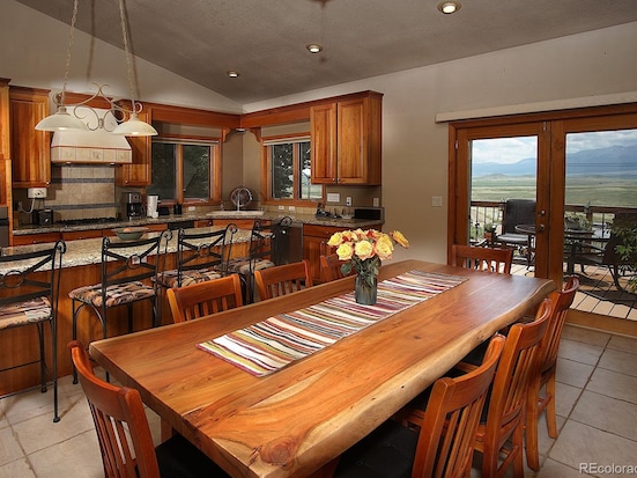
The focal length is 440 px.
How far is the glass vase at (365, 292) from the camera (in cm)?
209.0
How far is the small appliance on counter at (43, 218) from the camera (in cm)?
497.5
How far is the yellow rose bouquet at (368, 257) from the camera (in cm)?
203.9
